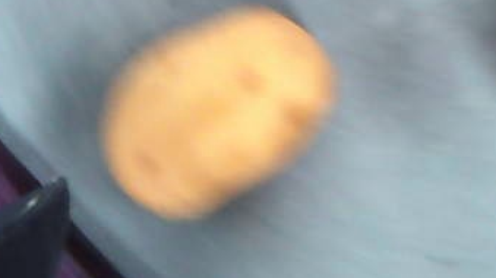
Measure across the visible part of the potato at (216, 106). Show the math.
True size ≈ 9.4 cm
Endpoints: (110, 170), (319, 46)
Apparent size = √((319 − 110)² + (170 − 46)²) = 243 px
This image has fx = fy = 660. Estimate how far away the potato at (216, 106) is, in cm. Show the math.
Distance from the camera = focal length × true size / apparent size = 660 × 9.4 / 243 = 25.5 cm
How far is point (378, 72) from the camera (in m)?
0.295
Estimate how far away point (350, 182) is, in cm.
28.3
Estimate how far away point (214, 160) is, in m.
0.242
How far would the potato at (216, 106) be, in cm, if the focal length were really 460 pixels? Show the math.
Distance from the camera = focal length × true size / apparent size = 460 × 9.4 / 243 = 17.8 cm
